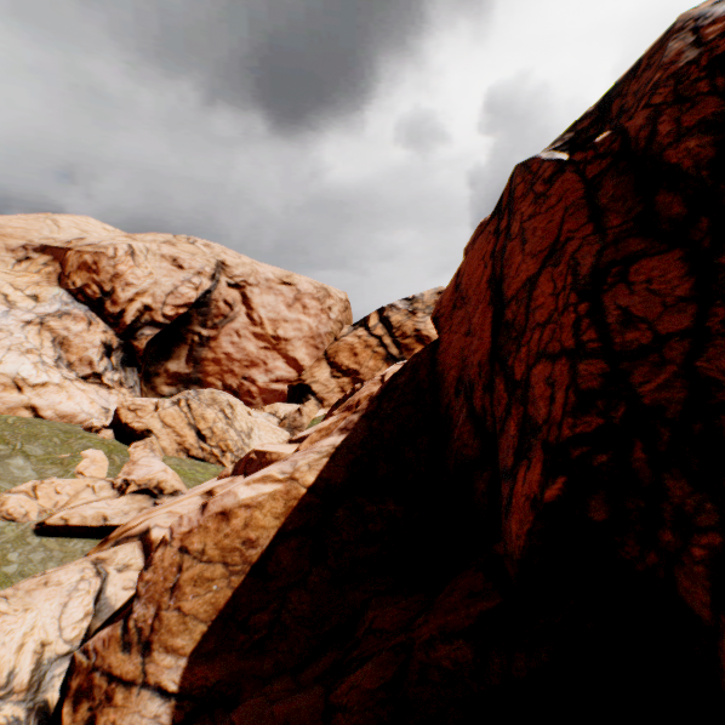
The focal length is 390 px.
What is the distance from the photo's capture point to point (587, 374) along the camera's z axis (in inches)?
244

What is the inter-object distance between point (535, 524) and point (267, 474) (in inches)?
316

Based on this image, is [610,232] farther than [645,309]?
Yes

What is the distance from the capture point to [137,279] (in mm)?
34290

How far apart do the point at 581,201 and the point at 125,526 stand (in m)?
19.6

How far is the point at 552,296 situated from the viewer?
25.9ft

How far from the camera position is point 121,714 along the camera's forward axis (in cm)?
844

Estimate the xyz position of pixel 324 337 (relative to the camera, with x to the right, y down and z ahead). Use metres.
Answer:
(-4.27, -2.76, 43.12)

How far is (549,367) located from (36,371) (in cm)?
3403

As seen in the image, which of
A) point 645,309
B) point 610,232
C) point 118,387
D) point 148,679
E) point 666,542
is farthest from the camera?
point 118,387

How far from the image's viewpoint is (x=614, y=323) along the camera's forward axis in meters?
6.38

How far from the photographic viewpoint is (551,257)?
27.4 feet

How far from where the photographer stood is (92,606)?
1119 cm

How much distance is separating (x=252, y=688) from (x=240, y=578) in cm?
243

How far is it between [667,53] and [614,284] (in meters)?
5.74

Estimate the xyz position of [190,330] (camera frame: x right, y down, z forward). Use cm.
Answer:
(-1693, -316, 3805)

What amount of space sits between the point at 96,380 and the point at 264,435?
15122 millimetres

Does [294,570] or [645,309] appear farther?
[294,570]

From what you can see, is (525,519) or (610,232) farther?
(610,232)

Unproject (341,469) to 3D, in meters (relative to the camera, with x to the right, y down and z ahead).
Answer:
(-0.67, 3.36, 12.10)

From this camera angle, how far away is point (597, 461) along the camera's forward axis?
5.97 metres

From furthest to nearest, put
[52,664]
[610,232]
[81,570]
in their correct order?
[81,570] → [52,664] → [610,232]

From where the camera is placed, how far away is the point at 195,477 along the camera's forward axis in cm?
2285
